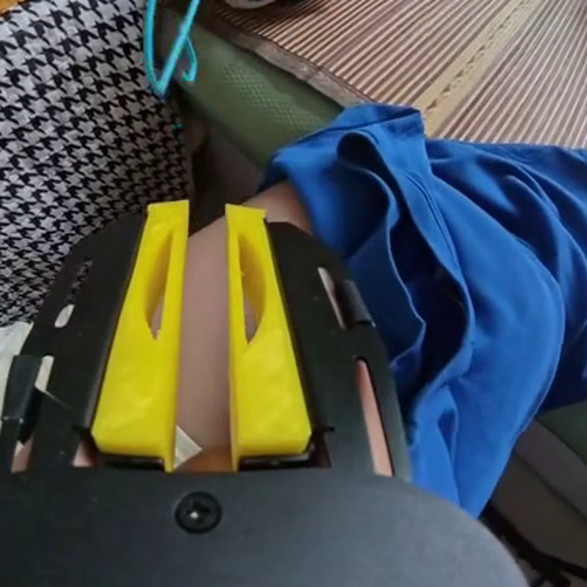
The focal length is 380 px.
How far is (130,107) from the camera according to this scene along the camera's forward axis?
0.531 meters

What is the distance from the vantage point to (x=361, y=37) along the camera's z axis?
472mm

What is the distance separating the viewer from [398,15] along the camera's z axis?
1.595 feet

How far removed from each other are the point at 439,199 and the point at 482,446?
21.5 centimetres

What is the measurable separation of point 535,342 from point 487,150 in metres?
0.243

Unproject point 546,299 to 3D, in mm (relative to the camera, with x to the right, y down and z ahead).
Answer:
(237, 15, 325)

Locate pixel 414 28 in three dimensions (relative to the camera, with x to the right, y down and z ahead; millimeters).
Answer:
(204, -383, 480)

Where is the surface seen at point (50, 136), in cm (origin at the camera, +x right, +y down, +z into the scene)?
(-36.3, -22.9, 46.0)

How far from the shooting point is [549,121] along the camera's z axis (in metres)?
0.443

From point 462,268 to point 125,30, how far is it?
528mm

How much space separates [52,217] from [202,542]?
0.684m

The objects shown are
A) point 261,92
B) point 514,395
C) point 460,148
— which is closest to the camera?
point 514,395

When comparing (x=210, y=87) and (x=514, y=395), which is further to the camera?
(x=210, y=87)

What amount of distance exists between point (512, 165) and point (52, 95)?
0.607 metres

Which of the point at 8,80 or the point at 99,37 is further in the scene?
the point at 99,37

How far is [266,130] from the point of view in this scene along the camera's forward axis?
1.616 ft

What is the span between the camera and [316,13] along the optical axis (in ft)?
1.608

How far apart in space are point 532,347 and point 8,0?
72.2 centimetres

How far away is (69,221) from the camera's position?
613 mm

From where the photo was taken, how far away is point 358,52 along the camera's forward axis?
1.520 feet

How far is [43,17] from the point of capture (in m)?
0.327

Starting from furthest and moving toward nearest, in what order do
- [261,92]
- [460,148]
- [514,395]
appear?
[261,92] > [460,148] > [514,395]

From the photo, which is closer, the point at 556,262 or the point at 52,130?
the point at 556,262
